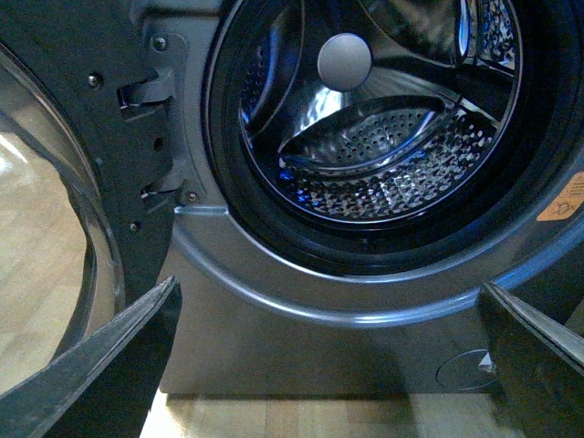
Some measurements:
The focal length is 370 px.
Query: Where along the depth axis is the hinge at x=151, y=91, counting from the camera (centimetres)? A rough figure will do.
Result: 31 centimetres from the camera.
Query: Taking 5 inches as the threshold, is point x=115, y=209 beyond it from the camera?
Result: Yep
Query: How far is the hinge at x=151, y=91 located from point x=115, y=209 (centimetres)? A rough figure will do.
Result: Just about 10 centimetres.
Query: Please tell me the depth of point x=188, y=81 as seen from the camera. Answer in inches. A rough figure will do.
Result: Estimated at 13 inches.
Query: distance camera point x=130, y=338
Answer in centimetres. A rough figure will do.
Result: Somewhere near 7 centimetres.
